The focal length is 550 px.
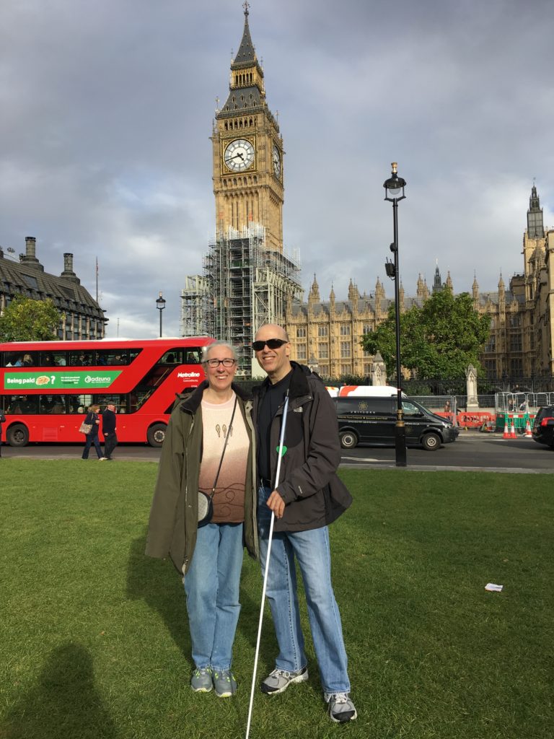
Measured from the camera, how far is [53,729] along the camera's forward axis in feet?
10.00

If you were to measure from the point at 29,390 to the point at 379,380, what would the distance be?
25.1m

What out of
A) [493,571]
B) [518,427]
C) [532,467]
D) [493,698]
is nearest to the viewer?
[493,698]

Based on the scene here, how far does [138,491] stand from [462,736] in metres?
8.26

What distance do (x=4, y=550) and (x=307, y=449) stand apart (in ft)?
16.0

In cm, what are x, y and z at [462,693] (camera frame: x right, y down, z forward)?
(112, 196, 334)

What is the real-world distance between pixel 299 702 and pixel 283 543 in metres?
0.92

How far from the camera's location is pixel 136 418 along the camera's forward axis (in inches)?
825

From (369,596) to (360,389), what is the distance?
19399 millimetres

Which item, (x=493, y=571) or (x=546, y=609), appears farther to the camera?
(x=493, y=571)

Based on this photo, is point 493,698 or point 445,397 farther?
point 445,397

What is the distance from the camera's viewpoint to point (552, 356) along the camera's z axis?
2223 inches

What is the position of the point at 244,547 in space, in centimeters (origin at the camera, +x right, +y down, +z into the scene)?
(-22, 121, 378)

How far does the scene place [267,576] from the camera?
3.44 meters

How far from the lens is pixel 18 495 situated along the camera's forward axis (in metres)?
10.1

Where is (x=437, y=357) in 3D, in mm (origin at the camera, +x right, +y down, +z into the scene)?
(16474, -1222, 56719)

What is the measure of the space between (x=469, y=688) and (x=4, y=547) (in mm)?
5467

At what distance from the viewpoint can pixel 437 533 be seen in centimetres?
709

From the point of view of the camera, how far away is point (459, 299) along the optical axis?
194 feet

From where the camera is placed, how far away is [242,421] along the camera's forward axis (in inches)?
140

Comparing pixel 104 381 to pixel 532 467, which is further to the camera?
pixel 104 381

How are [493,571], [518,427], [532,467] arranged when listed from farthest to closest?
[518,427]
[532,467]
[493,571]

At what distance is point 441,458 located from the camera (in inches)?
668
